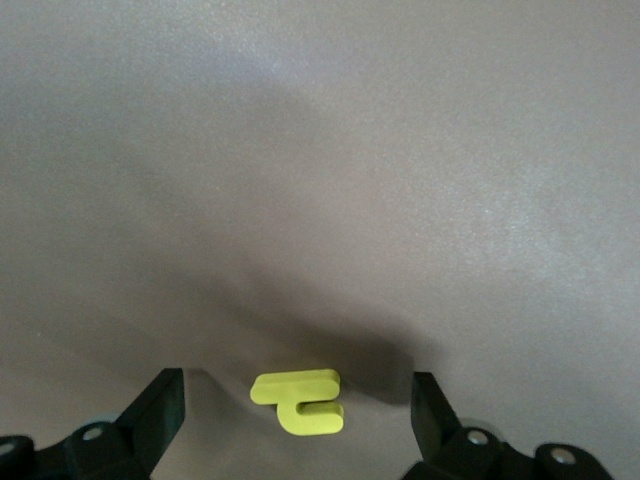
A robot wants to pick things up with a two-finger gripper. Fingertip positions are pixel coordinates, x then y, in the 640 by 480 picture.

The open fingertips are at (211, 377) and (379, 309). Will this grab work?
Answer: No

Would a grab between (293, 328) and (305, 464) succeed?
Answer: Yes

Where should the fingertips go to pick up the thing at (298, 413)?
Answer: [[290, 346], [306, 450]]

